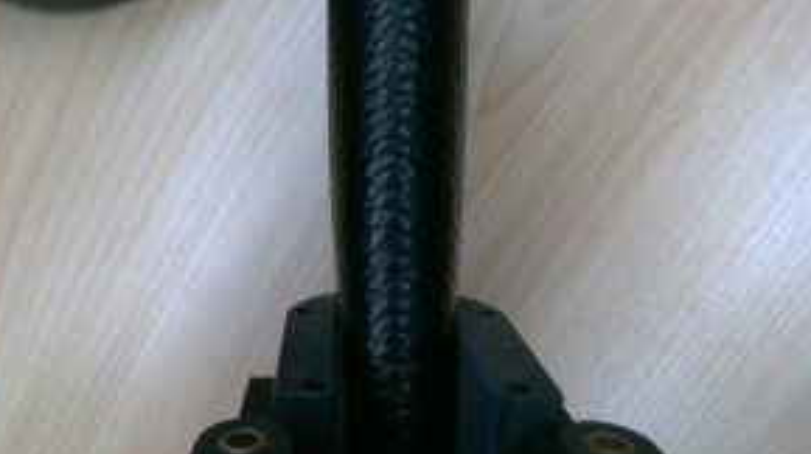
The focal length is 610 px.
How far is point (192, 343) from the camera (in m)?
0.194
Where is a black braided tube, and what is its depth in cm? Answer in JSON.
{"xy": [399, 12], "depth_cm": 9.0}
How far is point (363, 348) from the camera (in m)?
0.094
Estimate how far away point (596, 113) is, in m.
0.164
